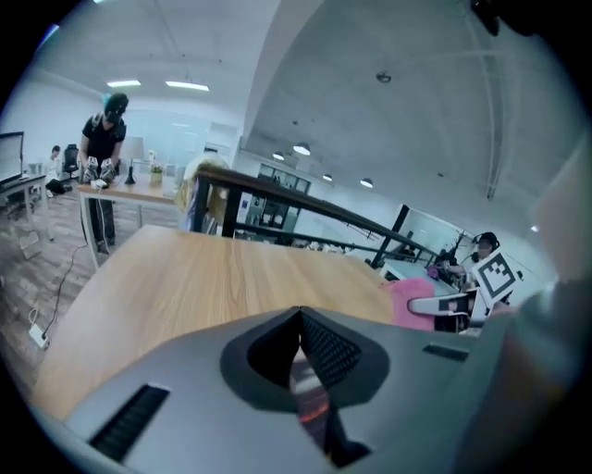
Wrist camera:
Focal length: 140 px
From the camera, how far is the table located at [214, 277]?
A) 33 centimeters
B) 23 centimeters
A
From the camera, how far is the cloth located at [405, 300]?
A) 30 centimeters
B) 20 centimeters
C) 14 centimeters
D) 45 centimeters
B
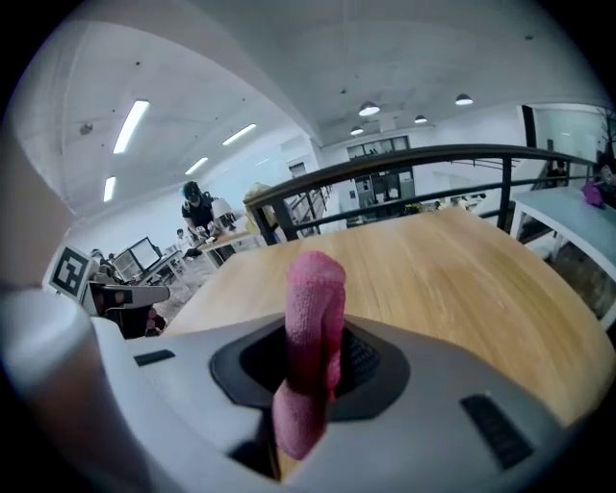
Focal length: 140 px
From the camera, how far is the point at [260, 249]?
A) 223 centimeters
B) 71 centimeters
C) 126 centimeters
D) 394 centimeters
B
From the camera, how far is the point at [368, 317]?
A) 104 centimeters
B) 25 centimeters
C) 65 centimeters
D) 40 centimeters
B
